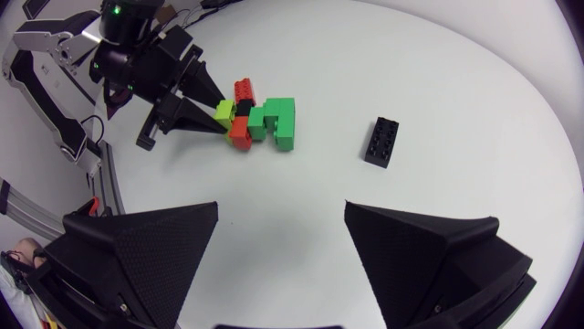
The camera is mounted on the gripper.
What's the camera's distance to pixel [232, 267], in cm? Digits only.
22.1
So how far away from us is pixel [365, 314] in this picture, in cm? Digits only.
15.8
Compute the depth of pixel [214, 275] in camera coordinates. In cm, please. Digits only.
21.9
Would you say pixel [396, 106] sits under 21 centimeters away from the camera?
no
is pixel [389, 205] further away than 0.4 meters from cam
no
